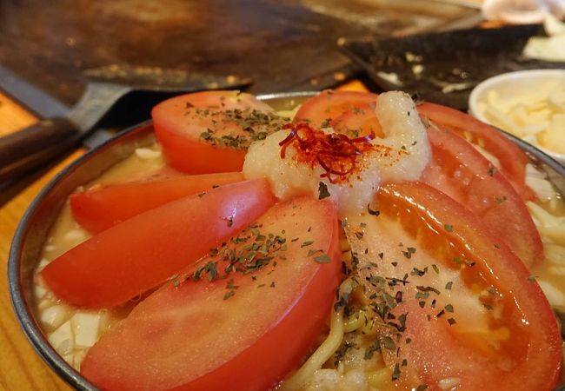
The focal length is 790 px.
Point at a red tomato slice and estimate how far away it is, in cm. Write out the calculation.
Pixel: (154, 244)
Edge pixels: (53, 291), (269, 190)
Size in pixels = sqrt((269 - 53)**2 + (291 - 190)**2) = 238 px
True size ~ 6.0 cm
Distance from the camera = focal length * true size / size in pixels = 790 * 6.0 / 238 = 19.9 cm
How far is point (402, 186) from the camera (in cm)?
20.3
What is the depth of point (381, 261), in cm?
19.3
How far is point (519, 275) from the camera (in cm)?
19.0
